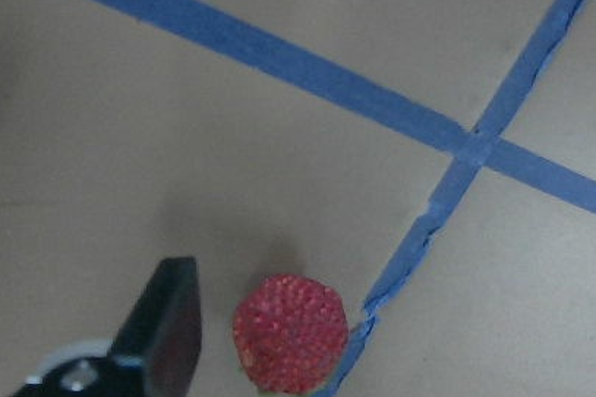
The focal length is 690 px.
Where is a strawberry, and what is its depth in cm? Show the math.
Pixel: (290, 334)
Edge pixels: (291, 274), (291, 394)
Size in the image = 394 - 274 = 120 px
Actual size ≈ 3.1 cm
Distance = focal length * actual size / size in the image = 690 * 3.1 / 120 = 17.8 cm
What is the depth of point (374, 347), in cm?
22.0
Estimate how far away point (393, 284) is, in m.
0.212
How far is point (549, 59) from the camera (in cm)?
19.4
